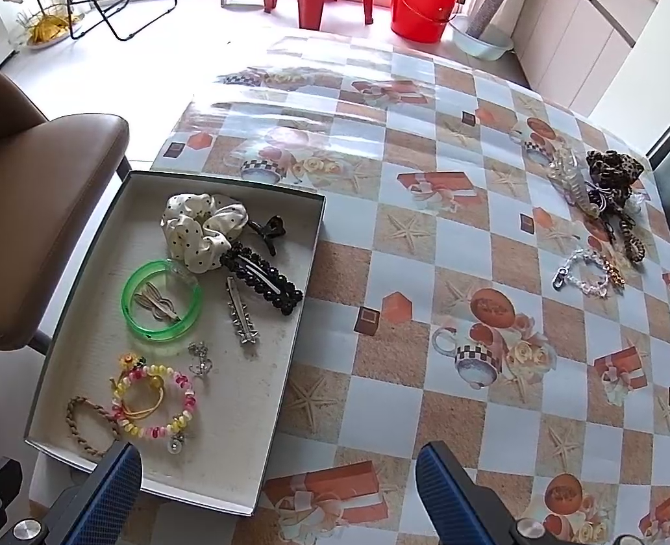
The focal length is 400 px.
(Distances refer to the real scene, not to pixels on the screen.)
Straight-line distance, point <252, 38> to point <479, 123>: 37.5 centimeters.
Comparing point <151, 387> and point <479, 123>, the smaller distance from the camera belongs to point <151, 387>.
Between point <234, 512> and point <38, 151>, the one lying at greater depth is point <38, 151>.
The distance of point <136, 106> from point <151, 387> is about 135.7 centimeters.
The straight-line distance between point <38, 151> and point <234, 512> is 73.2 centimeters.
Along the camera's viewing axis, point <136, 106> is 128.5 centimeters out.
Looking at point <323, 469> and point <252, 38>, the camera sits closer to point <323, 469>.
